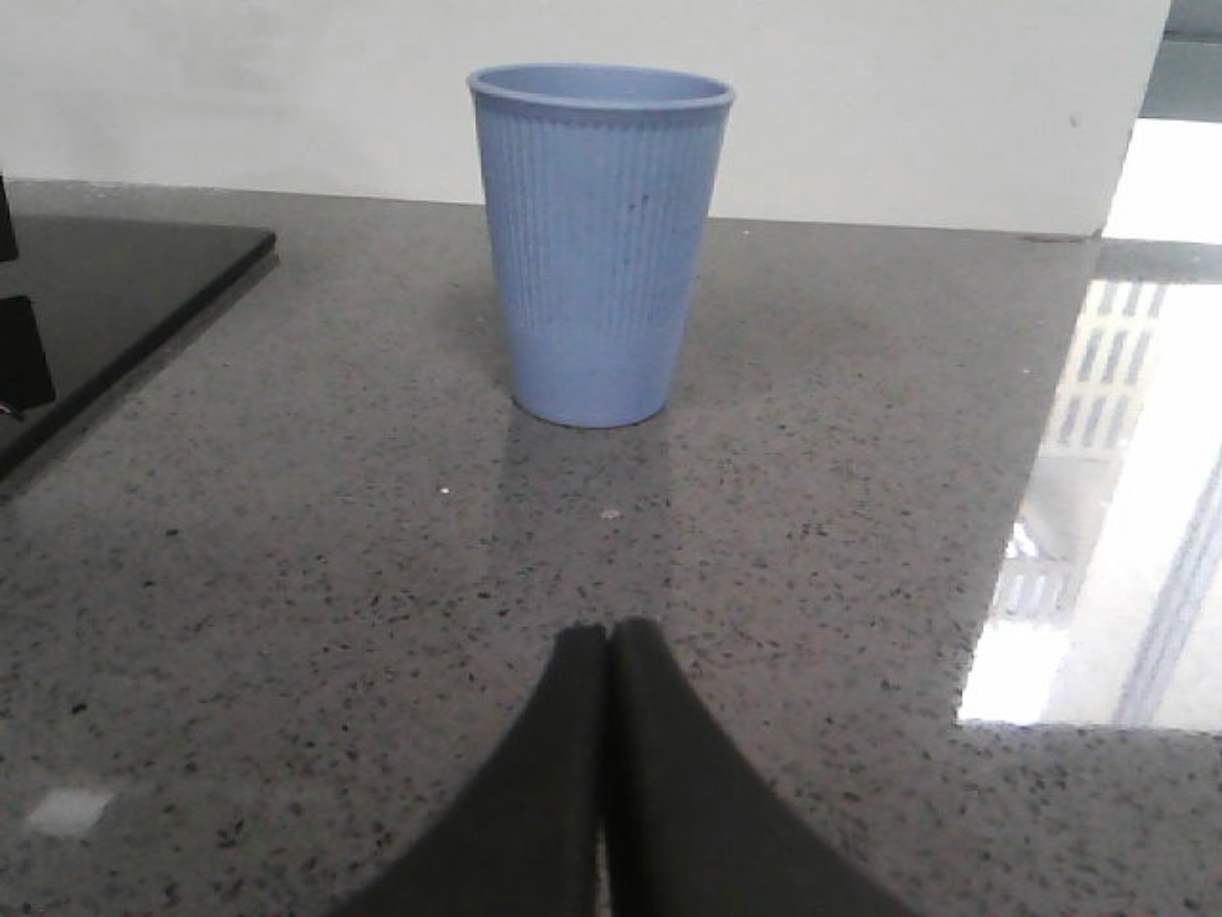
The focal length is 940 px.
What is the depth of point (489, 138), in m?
0.27
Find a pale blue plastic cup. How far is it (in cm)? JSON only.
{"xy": [596, 153], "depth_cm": 25.4}
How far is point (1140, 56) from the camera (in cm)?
51.8
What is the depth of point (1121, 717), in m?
0.21
